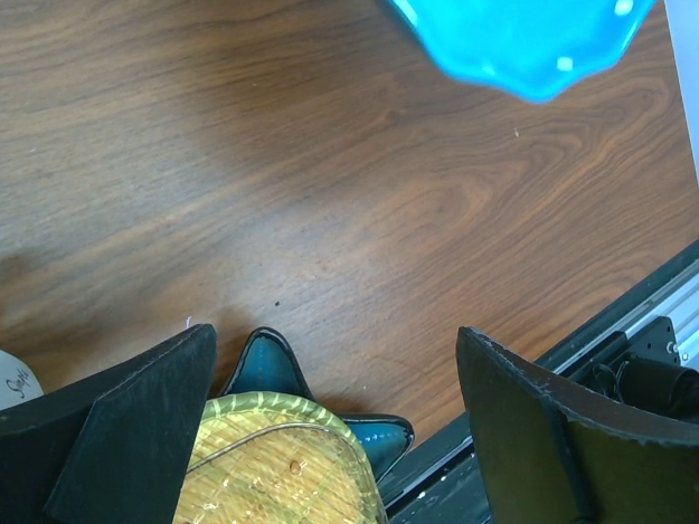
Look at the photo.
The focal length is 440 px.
Depth-wise, how much farther is the surface at x=378, y=474 than the surface at x=468, y=60? (in centimeters)
=> 13.1 centimetres.
Compare the depth of the surface at x=337, y=137 and the surface at x=453, y=497; which is closer to the camera?
=> The surface at x=337, y=137.
Estimate the real-world distance between the surface at x=426, y=65 and the surface at x=468, y=60. (in centimeters)
=> 20.4 centimetres.
Camera distance of the surface at x=426, y=65? (in centimeters)
=> 34.5 centimetres.
Depth to the surface at x=137, y=28, please. (in centimeters)
=> 25.6 centimetres.
